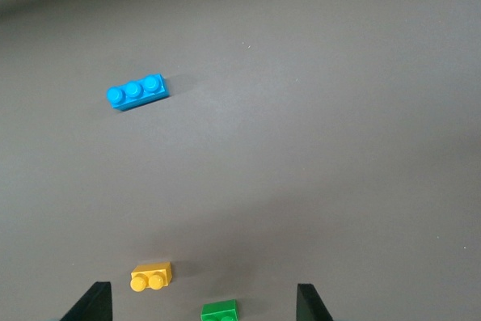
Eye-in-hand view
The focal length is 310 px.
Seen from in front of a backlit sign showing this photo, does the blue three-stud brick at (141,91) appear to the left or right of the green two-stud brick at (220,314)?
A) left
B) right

A

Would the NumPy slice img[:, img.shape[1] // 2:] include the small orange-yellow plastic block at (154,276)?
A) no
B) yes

A

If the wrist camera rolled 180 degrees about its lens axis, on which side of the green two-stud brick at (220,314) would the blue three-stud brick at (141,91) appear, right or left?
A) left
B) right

B

